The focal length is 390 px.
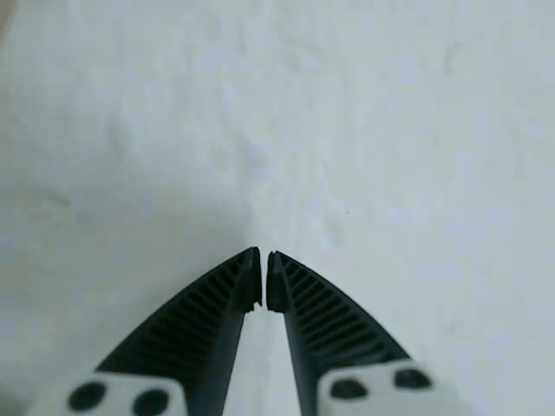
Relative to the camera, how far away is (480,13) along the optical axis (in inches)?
5.53

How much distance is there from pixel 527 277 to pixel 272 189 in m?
0.116

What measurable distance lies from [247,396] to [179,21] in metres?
0.123

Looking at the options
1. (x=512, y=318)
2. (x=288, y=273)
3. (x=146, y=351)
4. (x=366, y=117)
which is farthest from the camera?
(x=512, y=318)

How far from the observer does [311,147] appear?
0.131 m

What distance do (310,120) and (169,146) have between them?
46mm

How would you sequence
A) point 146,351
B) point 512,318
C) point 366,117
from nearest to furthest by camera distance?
point 146,351
point 366,117
point 512,318

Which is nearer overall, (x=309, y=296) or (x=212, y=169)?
(x=309, y=296)

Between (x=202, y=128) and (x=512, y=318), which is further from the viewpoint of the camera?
(x=512, y=318)

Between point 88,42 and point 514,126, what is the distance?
15.0 centimetres

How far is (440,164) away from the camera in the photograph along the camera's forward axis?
0.146m

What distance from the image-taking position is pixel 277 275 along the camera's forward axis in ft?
0.364

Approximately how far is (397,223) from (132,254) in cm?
9.2

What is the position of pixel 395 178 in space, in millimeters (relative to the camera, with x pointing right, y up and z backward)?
(39, 11, -141)

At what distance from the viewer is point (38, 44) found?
0.344 feet

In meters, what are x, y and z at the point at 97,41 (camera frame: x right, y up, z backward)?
(-0.052, 0.046, -0.109)

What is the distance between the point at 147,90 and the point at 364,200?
0.260 ft

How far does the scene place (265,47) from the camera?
122 millimetres

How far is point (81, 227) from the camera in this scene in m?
0.113

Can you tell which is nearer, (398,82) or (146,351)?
(146,351)

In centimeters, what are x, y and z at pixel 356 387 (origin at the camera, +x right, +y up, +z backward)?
(1.4, -3.5, -7.6)

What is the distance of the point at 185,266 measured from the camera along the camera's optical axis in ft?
0.405

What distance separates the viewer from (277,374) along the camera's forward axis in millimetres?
138
